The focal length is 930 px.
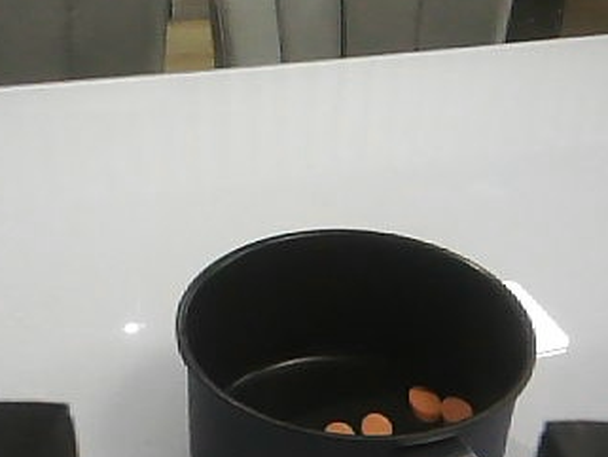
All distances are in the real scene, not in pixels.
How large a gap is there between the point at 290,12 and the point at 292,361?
0.966 meters

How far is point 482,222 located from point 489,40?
79.3 cm

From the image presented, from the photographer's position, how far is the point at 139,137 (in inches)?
32.21

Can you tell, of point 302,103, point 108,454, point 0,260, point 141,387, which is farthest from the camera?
point 302,103

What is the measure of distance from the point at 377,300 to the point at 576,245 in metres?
0.231

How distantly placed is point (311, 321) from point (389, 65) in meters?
0.532

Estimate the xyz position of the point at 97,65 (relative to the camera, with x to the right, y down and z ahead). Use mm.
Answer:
(-295, -233, 1340)

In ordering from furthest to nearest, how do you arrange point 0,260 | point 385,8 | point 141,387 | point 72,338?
point 385,8, point 0,260, point 72,338, point 141,387

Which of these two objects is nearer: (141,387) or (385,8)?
(141,387)

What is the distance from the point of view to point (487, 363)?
0.475m

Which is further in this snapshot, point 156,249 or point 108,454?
point 156,249

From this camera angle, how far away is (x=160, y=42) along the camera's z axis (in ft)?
4.302

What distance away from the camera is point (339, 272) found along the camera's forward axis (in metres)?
0.518

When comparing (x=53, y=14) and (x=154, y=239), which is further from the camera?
(x=53, y=14)

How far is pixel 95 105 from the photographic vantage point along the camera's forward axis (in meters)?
0.876

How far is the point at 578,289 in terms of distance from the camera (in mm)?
633

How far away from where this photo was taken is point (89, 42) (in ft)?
4.366

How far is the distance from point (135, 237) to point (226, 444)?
291mm

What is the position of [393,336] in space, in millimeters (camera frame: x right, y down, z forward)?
(51, 62, 527)

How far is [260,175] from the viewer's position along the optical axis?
2.515 ft

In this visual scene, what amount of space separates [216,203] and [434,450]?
0.381m

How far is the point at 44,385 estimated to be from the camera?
0.526 meters

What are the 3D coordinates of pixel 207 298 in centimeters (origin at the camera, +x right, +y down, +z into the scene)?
(-4.9, 3.6, 47.5)
